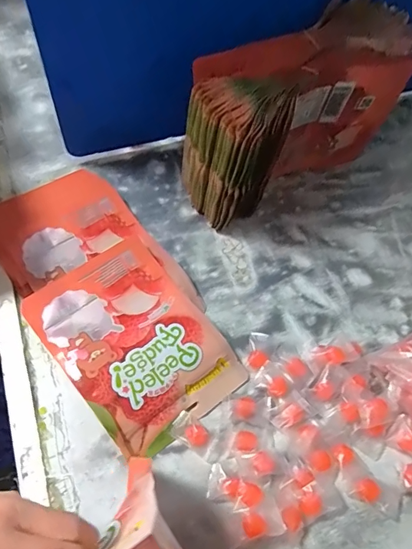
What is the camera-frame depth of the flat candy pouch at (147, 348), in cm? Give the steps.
Edge pixels: (88, 261), (201, 417)
Actual size parallel to the image plane: about 21.3 cm
Apparent size = sqrt((201 - 88)^2 + (417 - 261)^2) = 193 px
Focal length: about 420 px
Depth = focal length * actual size / apparent size = 420 * 21.3 / 193 = 46.4 cm
